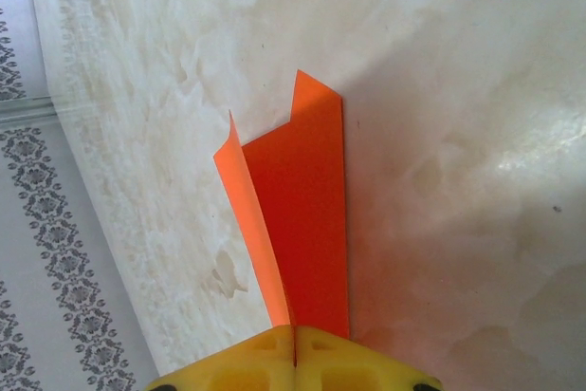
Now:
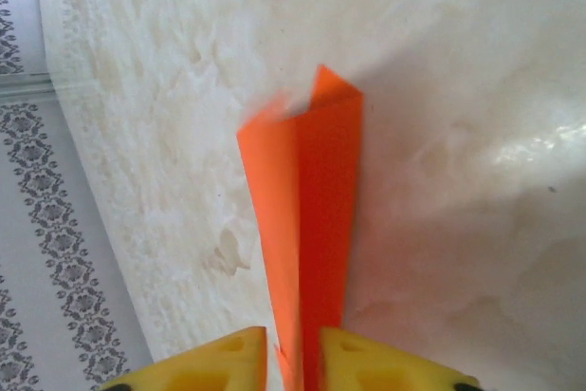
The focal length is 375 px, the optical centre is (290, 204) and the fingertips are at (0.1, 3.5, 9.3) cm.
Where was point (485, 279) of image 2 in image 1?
[489, 307]
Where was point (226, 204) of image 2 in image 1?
[220, 225]
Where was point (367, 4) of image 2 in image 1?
[345, 13]
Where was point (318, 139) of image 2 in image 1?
[299, 156]
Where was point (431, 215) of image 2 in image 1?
[427, 237]
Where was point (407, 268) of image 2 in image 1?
[405, 293]
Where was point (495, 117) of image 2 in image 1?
[488, 130]
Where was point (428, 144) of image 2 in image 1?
[418, 162]
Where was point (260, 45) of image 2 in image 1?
[242, 61]
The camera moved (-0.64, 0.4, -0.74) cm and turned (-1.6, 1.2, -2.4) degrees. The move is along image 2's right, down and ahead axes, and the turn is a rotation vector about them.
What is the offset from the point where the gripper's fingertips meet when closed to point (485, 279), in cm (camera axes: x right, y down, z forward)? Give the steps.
Match in image 1: (489, 307)
Lens distortion: small
With the camera's turn undone = (489, 307) rotated by (1.6, -1.2, 2.4) degrees = (473, 303)
Shift in y = 303 − 279 = 24 px
Pixels from centre = 303 − 204 = 99 px
Depth = (focal length × move down − pixels from centre × move ahead) / shift = (375 × 0.4 − 99 × (-0.74)) / 24 = (150 − (-73.26)) / 24 = 223.26 / 24 = 9.3 cm
Right of the camera = (x − centre x) × depth / focal length = (485 − 290) × 9.3 / 375 = 4.8 cm
Down from the camera = (y − centre y) × depth / focal length = (279 − 204) × 9.3 / 375 = 1.9 cm
Offset = (right, down, depth) − fingertips = (4.8, 1.9, 9.3) − (0.1, 3.5, 9.3) = (4.7, -1.6, 0.0) cm
Would closing now pinch that exact spot? maybe
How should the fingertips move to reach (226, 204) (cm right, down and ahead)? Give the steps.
Match in image 1: (220, 225)
Lens distortion: small
With the camera's turn undone = (220, 225) rotated by (1.6, -1.2, 2.4) degrees = (211, 211)
Shift in x = 211 − 226 = -15 px
Pixels from centre = 211 − 290 = -79 px
Depth = (focal length × move right − pixels from centre × move ahead) / shift = (375 × (-0.64) − (-79) × (-0.74)) / (-15) = (-240 − 58.46) / (-15) = -298.46 / (-15) = 19.9 cm
Right of the camera = (x − centre x) × depth / focal length = (226 − 290) × 19.9 / 375 = -3.4 cm
Down from the camera = (y − centre y) × depth / focal length = (204 − 204) × 19.9 / 375 = 0.0 cm
Offset = (right, down, depth) − fingertips = (-3.4, 0.0, 19.9) − (0.1, 3.5, 9.3) = (-3.5, -3.5, 10.6) cm
Would closing now pinch that exact spot? no
